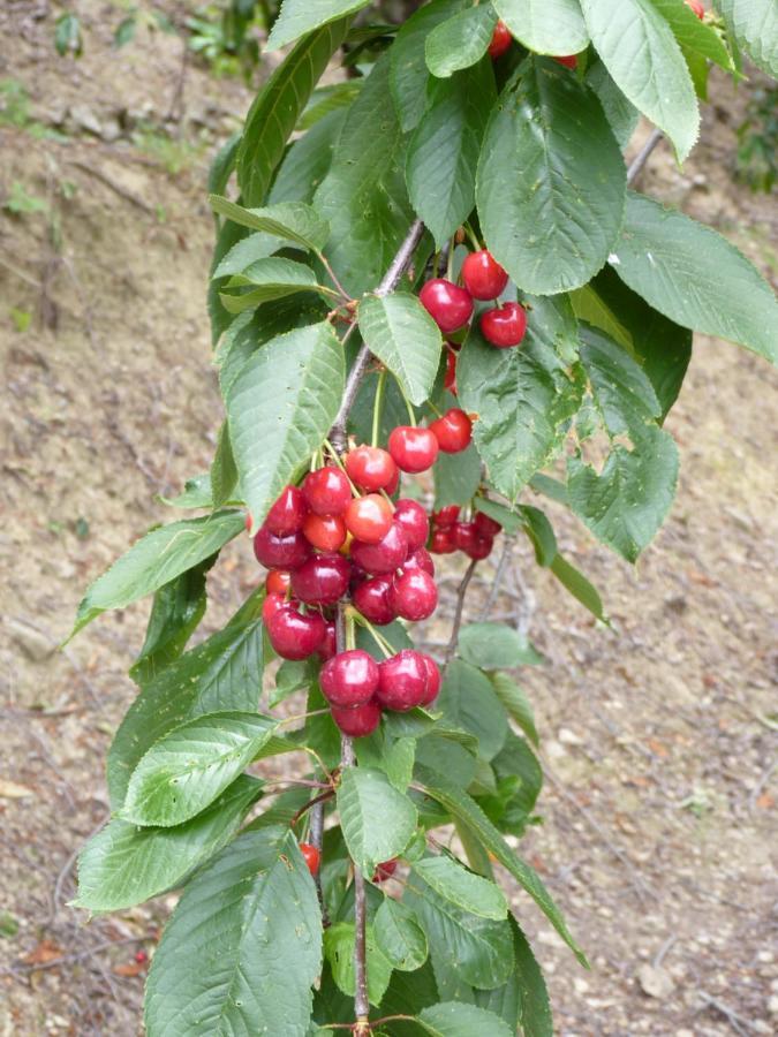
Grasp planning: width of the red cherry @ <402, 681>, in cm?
2.2 centimeters
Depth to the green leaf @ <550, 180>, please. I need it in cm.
62.3 centimeters
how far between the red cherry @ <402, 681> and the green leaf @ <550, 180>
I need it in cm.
18.7 centimeters
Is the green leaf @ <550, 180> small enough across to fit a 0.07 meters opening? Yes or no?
yes
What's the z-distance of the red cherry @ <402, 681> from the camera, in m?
0.602 meters
